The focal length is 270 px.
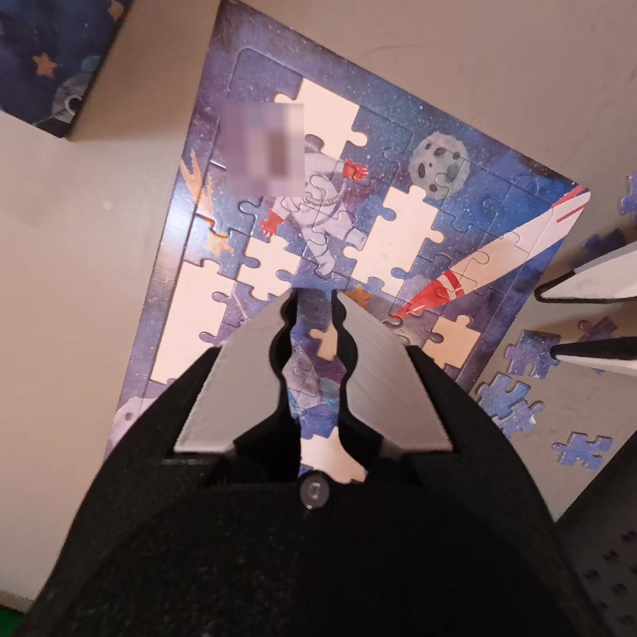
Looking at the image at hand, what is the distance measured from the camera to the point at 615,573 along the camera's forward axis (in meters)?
0.201

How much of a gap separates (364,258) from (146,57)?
0.145m

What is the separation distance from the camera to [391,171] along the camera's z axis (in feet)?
0.476

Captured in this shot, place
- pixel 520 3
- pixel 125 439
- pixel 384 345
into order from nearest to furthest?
pixel 125 439
pixel 384 345
pixel 520 3

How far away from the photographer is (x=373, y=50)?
131mm

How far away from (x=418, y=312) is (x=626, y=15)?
0.172m

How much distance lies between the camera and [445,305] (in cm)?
16.6

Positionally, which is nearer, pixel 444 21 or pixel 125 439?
pixel 125 439

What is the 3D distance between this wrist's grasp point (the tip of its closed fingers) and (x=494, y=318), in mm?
114

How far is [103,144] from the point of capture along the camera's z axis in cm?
13.7

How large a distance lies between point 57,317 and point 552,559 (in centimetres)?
22.9

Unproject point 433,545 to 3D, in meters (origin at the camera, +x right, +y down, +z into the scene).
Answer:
(0.019, 0.038, 0.045)

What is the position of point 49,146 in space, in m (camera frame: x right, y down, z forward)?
(-0.137, -0.088, 0.136)

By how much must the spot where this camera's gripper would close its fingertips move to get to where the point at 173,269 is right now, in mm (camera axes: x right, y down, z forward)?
(-84, -14, 2)

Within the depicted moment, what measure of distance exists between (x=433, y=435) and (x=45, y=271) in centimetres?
21.0

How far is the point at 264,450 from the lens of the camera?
7.0 centimetres

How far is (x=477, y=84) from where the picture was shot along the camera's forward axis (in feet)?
0.446

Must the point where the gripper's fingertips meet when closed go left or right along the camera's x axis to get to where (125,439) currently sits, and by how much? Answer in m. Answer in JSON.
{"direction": "left", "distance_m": 0.047}

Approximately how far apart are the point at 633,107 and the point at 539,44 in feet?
0.203

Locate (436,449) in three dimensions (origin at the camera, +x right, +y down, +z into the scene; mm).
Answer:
(28, 31, 63)

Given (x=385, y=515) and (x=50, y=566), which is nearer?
(x=385, y=515)

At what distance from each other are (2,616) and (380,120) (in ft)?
1.470

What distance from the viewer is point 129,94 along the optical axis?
0.132m

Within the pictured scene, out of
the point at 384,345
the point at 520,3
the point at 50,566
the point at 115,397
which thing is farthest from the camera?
the point at 50,566

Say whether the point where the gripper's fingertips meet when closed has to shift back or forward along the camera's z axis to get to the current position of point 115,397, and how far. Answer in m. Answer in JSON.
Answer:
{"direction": "forward", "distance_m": 0.021}

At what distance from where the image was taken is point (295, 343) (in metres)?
0.169

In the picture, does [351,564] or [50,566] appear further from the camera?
[50,566]
